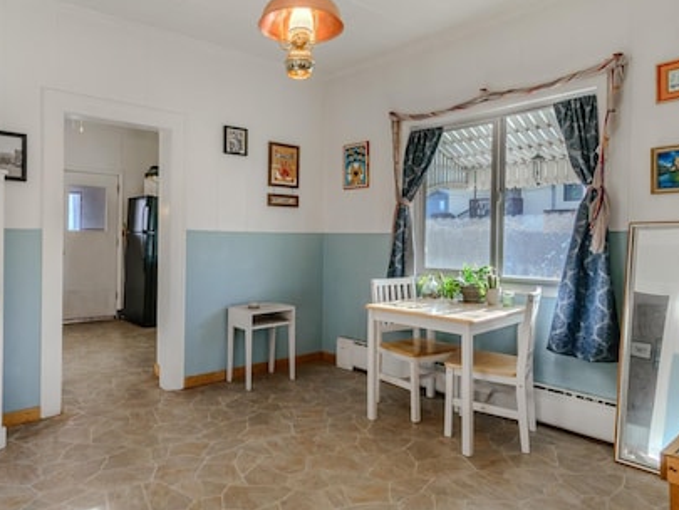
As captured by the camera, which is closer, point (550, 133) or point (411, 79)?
point (550, 133)

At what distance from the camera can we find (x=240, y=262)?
165 inches

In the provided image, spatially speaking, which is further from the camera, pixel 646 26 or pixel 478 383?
pixel 478 383

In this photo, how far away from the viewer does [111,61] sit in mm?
3283

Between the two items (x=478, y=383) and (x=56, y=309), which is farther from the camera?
(x=478, y=383)

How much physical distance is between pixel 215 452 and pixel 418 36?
3.33 meters

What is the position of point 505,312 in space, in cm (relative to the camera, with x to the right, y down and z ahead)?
(99, 35, 317)

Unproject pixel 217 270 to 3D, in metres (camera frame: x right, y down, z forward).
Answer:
(-1.05, 0.13, 4.02)

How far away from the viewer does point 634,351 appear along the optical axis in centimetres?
298

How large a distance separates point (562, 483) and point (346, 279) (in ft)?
8.09

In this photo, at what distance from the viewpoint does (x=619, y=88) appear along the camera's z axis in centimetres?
309

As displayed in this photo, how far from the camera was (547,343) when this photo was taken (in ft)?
11.1

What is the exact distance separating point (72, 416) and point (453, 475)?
241 centimetres

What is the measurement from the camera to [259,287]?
14.2ft

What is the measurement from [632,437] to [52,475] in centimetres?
308

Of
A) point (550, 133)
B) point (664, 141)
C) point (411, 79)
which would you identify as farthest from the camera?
point (411, 79)

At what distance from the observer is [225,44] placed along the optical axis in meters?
3.87

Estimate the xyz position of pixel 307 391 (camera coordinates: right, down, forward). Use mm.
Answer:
(-273, 1078, 3905)

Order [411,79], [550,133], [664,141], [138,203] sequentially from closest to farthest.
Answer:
[664,141] → [550,133] → [411,79] → [138,203]

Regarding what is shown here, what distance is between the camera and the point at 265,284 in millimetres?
4390

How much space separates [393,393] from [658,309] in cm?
187

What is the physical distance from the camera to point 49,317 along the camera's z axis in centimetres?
305

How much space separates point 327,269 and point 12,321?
2.78 metres
